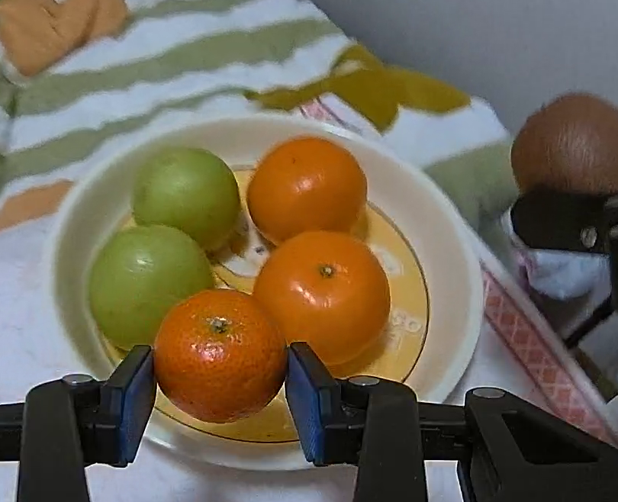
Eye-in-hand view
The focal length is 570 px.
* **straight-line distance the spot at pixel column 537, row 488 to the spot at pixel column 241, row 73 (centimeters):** 70
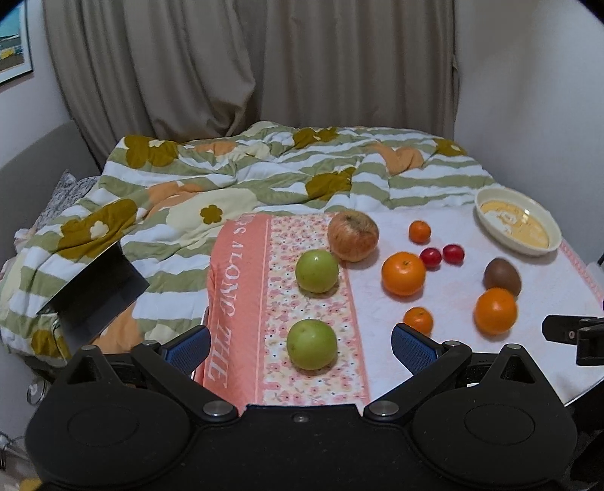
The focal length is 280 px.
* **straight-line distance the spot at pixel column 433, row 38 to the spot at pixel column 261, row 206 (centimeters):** 134
